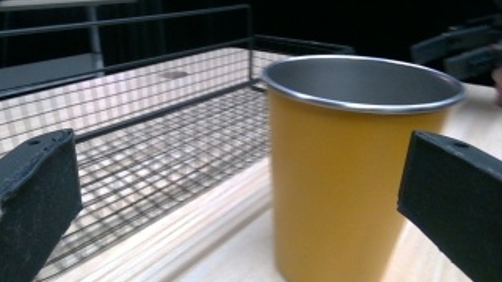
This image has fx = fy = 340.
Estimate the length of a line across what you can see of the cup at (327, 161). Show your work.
Physical size ~ 12.8 cm
Endpoints: (279, 270), (374, 59)
Size in pixels = sqrt((374 - 279)**2 + (270 - 59)**2) = 231 px
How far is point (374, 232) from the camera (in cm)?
14.8
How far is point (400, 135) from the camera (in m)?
0.12
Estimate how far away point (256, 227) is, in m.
0.23
